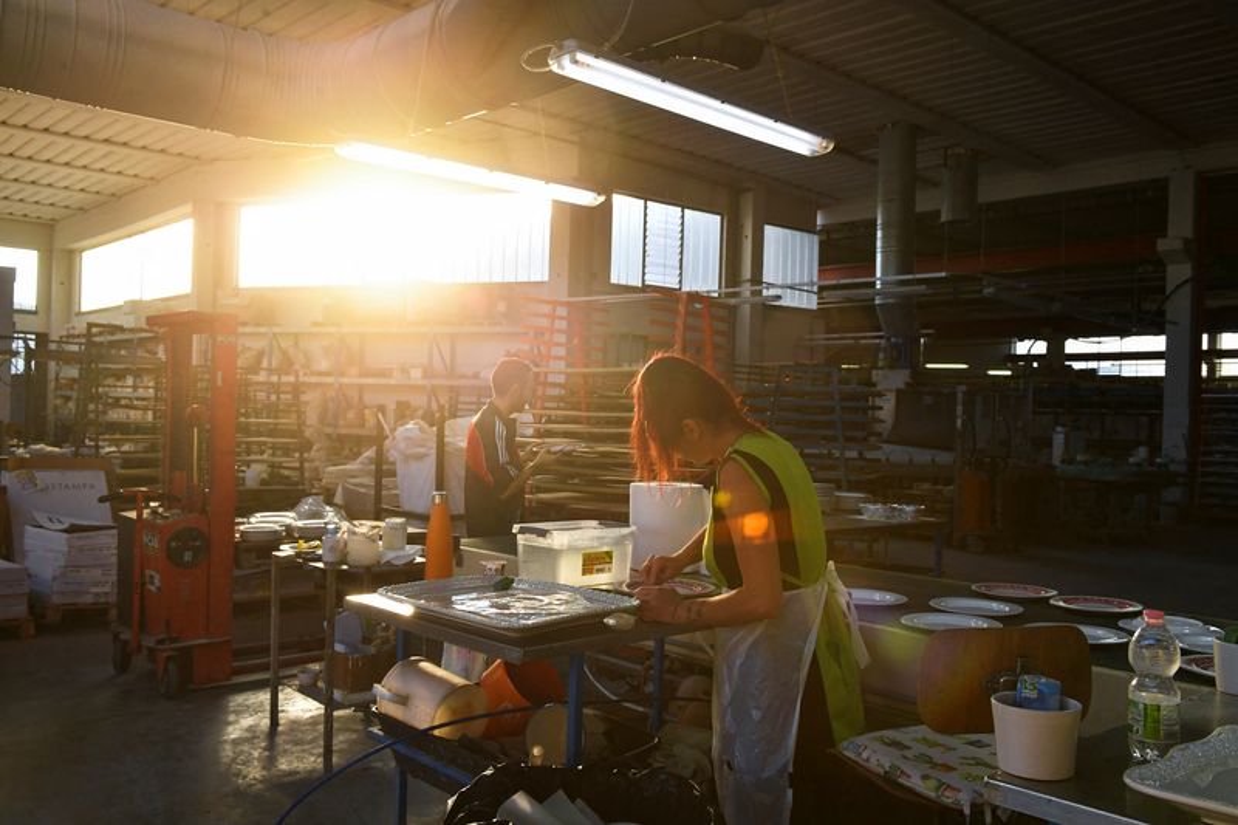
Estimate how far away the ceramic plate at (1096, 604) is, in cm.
313.9
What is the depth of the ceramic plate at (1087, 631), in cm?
275.8
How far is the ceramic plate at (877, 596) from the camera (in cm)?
320.5
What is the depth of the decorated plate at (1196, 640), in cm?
265.6
